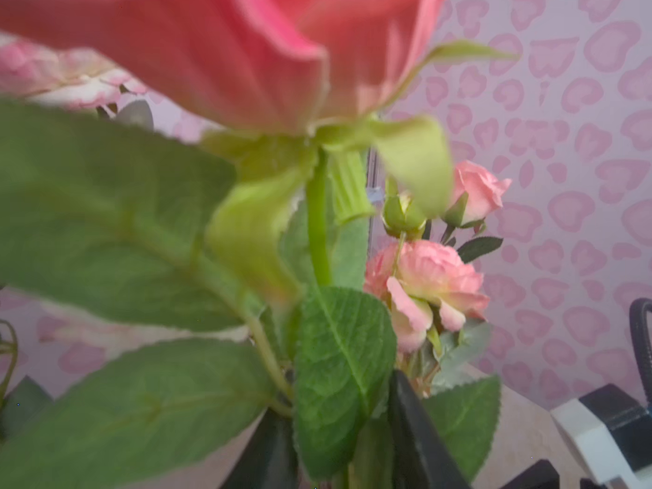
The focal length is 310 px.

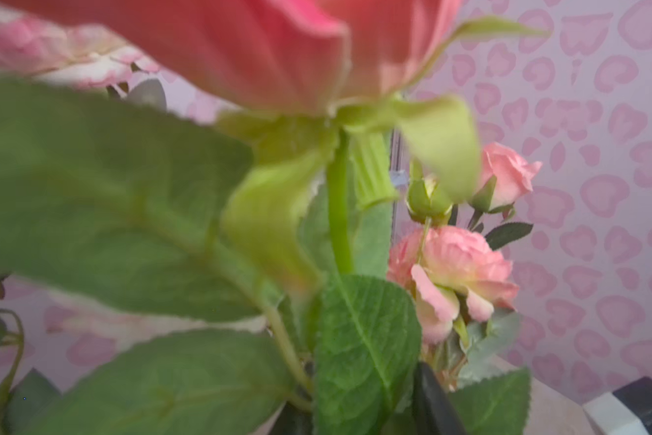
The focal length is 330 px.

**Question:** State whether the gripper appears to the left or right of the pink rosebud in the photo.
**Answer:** left

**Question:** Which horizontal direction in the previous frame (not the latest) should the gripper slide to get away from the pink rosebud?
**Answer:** left

